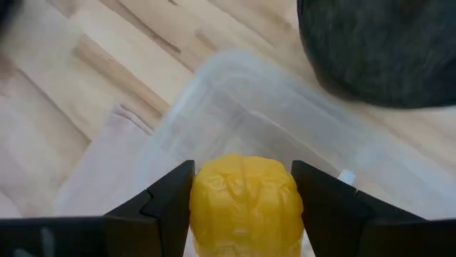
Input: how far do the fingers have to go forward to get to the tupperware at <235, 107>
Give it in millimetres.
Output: 133 mm
